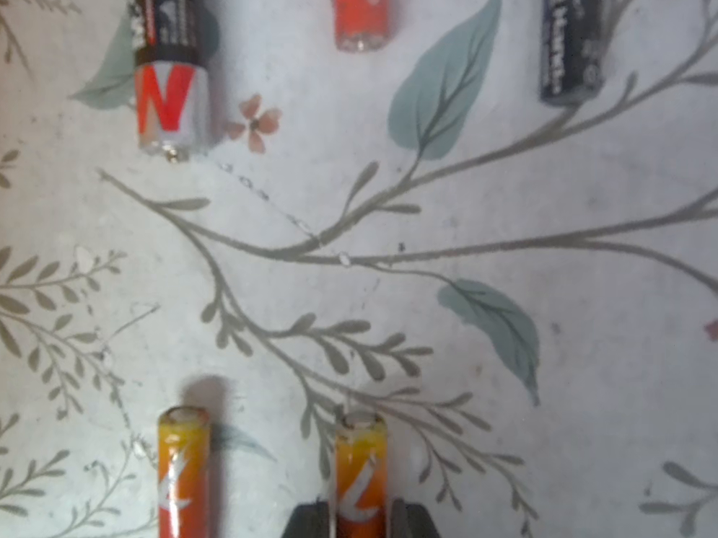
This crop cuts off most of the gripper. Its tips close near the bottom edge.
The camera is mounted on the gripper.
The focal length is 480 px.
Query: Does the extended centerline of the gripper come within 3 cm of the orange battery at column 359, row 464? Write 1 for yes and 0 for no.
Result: 1
